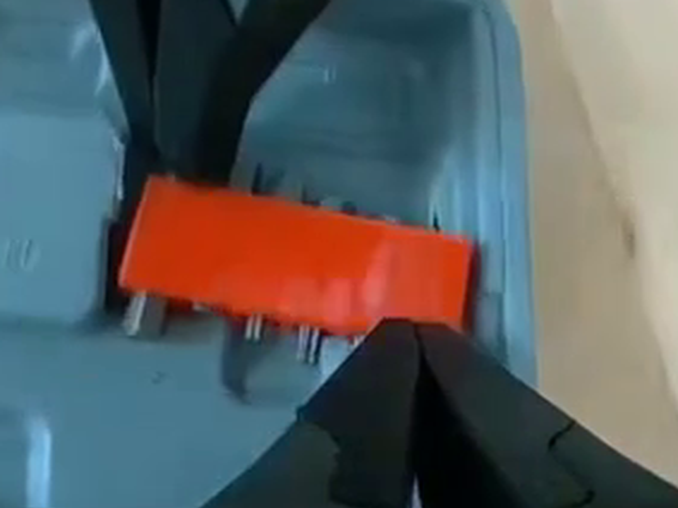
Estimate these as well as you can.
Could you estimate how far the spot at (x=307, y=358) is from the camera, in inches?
I'd estimate 4.7 in.
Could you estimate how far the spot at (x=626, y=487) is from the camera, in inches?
I'd estimate 2.4 in.
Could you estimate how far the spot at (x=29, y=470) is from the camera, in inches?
I'd estimate 4.2 in.
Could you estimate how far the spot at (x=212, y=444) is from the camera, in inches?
I'd estimate 4.5 in.
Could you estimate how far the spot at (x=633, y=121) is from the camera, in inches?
I'd estimate 6.4 in.
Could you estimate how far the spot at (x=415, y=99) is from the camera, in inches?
I'd estimate 5.4 in.
